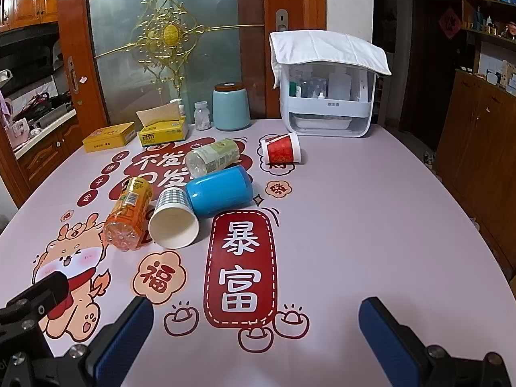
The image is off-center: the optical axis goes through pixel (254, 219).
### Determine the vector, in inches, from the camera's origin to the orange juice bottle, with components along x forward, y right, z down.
(12.7, -7.4, -0.2)

